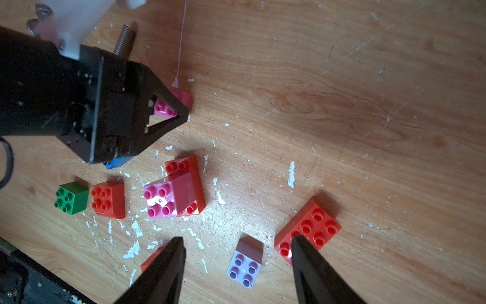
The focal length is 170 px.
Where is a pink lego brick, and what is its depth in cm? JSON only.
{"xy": [169, 196], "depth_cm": 16.0}
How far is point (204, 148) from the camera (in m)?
0.21
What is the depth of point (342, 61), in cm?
17.2
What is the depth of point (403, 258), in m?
0.17
